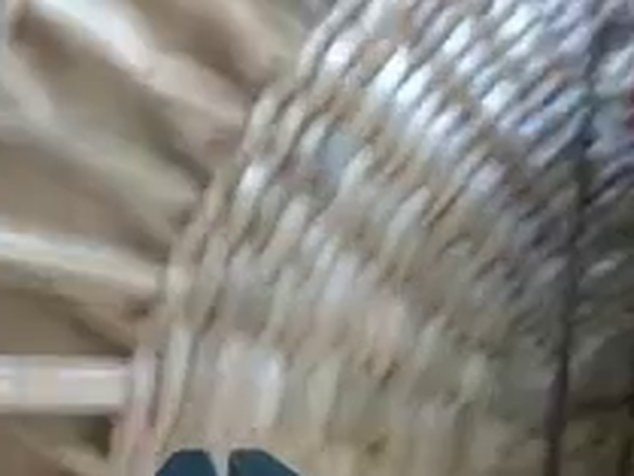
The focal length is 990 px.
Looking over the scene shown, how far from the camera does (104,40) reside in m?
0.123

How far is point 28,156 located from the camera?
11.7 cm

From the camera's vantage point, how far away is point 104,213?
124 millimetres

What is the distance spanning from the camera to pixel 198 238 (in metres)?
0.134

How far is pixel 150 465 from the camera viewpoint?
5.14 inches

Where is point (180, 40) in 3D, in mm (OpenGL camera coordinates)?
(-18, 25, -130)

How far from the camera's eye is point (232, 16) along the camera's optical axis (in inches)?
5.35

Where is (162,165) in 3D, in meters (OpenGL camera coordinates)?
(-0.020, 0.009, -0.129)

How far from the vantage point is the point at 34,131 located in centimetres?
11.7

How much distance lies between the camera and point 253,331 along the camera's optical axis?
0.465 feet

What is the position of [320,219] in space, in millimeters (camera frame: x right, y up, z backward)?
(0, 3, -150)

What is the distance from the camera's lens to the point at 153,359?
0.428ft
